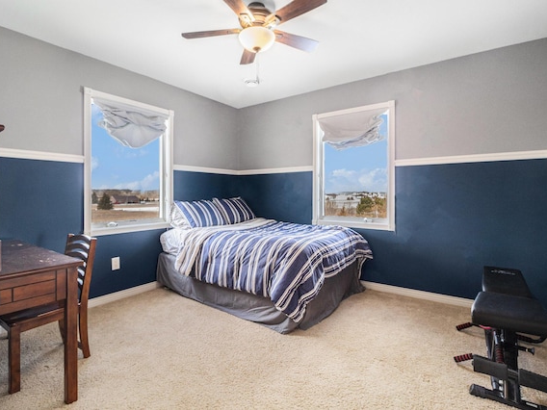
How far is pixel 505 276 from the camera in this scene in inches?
89.0

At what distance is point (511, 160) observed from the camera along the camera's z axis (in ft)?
8.80

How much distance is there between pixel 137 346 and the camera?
2052 mm

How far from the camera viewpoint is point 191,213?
3.39 meters

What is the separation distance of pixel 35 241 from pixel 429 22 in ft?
12.2

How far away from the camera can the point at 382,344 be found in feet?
7.04

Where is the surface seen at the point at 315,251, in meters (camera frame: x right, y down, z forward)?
(0.34, 0.39, 2.41)

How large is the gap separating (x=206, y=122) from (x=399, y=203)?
267cm

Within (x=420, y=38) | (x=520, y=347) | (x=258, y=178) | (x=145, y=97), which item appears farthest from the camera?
(x=258, y=178)

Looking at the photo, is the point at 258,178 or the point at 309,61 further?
the point at 258,178

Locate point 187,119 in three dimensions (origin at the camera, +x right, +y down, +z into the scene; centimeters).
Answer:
(-112, -110, 371)

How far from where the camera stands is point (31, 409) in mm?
1424

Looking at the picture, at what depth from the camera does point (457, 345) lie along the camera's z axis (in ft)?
7.01

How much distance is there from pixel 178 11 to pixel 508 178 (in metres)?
3.14

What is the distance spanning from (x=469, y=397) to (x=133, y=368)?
6.41 ft

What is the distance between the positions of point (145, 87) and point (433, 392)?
3.69 m

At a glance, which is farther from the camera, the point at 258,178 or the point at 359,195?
the point at 258,178

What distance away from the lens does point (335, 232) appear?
3090mm

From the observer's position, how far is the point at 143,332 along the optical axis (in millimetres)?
2274

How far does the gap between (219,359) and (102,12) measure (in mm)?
2648

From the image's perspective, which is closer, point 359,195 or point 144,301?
point 144,301

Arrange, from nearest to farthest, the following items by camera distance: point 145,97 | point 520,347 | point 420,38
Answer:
point 520,347
point 420,38
point 145,97

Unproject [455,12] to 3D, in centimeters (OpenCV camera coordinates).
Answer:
(136, -144, 222)
